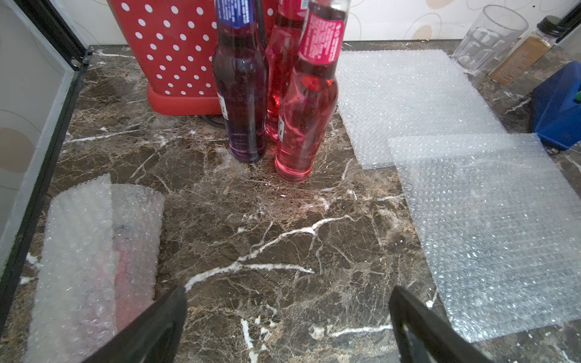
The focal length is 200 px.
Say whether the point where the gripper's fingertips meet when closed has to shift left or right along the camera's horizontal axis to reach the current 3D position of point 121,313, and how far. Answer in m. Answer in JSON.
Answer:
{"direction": "left", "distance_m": 0.135}

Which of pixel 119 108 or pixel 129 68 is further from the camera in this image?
pixel 129 68

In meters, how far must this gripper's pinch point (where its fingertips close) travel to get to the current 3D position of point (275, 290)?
0.149

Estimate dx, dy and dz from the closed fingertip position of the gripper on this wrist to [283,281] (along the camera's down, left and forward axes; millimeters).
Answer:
(58, 4, 138)

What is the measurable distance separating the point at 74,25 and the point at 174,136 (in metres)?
0.299

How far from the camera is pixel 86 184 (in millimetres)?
200

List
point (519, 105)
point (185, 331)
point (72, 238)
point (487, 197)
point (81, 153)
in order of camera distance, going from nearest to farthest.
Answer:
point (72, 238), point (185, 331), point (81, 153), point (487, 197), point (519, 105)

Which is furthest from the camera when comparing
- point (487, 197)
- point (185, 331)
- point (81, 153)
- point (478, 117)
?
point (478, 117)

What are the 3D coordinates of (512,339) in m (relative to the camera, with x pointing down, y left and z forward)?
(0.169, -0.256, 0.231)

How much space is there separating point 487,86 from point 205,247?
624 mm

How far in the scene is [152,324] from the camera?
0.072 m

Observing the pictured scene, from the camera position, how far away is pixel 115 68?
34.9cm

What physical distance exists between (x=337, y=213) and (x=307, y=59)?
0.186 meters

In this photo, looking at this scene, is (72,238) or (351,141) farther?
(351,141)

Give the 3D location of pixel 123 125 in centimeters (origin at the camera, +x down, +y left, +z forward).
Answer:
(-7.8, 24.5, 30.2)

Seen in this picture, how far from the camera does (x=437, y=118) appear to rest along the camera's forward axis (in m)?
0.370

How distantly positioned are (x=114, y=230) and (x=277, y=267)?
0.547 feet

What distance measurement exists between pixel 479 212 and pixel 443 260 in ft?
0.338

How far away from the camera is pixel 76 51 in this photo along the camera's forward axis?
0.373 metres

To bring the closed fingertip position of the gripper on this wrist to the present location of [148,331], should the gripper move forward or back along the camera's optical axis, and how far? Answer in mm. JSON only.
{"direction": "back", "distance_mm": 26}

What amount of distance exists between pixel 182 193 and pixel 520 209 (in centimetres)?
49.4

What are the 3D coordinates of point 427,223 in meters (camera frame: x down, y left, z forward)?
(0.054, -0.195, 0.282)

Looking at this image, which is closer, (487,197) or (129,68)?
(487,197)

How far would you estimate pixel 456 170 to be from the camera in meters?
0.327

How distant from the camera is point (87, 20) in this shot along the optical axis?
361 millimetres

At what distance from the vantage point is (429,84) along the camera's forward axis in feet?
1.338

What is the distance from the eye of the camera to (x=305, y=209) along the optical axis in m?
0.274
